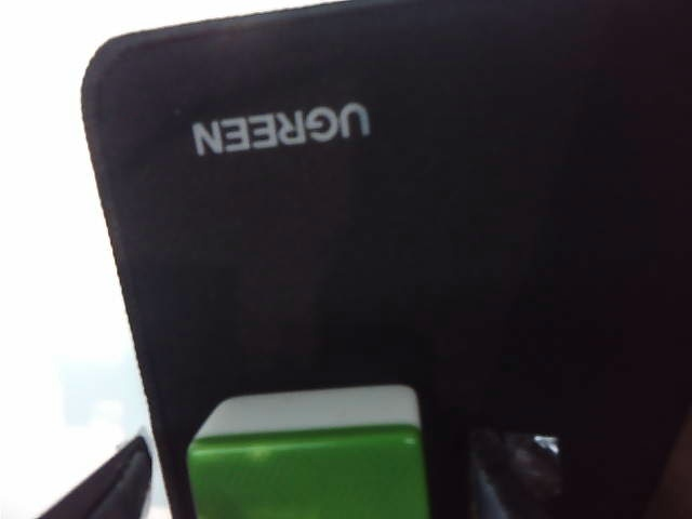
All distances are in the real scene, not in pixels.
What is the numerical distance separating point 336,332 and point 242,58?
5.9 cm

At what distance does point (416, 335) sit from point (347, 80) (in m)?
0.054

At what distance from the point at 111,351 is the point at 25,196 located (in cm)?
3.9

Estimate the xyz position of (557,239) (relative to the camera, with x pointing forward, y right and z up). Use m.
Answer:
(0.098, 0.040, 0.004)

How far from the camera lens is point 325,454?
0.090 meters

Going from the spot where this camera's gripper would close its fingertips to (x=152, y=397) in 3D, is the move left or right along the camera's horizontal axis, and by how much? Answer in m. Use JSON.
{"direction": "left", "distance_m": 0.037}

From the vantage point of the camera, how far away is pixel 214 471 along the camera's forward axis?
93 mm

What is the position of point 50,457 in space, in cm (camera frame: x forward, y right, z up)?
(12.1, -7.5, -4.9)

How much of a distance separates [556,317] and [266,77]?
76mm

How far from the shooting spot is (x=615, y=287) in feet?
0.326

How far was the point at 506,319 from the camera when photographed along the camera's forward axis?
103 millimetres

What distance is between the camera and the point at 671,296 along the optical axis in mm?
99

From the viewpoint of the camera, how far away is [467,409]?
107mm

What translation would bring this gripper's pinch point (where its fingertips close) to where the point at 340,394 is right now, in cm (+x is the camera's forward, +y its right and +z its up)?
(1.1, 0.6, 0.9)

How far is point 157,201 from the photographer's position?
4.09 inches

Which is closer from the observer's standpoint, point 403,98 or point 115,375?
point 403,98

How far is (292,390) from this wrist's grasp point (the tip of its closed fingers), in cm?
1.8

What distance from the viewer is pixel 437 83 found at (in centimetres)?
9.4

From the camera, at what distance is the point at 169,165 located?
102mm

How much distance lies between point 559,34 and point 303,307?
0.239 ft

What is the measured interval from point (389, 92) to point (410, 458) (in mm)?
69

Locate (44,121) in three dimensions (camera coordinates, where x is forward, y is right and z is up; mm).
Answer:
(105, -66, 30)
